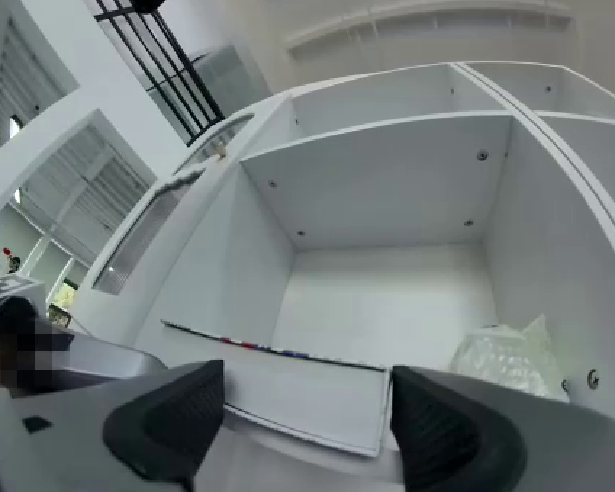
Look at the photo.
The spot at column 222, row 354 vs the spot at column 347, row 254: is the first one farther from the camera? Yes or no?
no
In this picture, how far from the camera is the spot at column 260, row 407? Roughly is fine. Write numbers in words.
nine centimetres
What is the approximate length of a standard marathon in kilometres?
About 42.2 kilometres
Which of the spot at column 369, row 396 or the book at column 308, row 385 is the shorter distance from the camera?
the spot at column 369, row 396
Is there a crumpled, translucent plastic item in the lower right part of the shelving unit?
Yes, a crumpled, translucent plastic item is there.
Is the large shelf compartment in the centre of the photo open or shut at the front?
The compartment is open at the front.
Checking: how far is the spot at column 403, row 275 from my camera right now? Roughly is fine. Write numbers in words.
thirty-eight centimetres
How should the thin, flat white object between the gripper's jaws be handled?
Grip it gently and avoid bending it.
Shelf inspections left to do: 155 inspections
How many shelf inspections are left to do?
There are 155 inspections left to do.
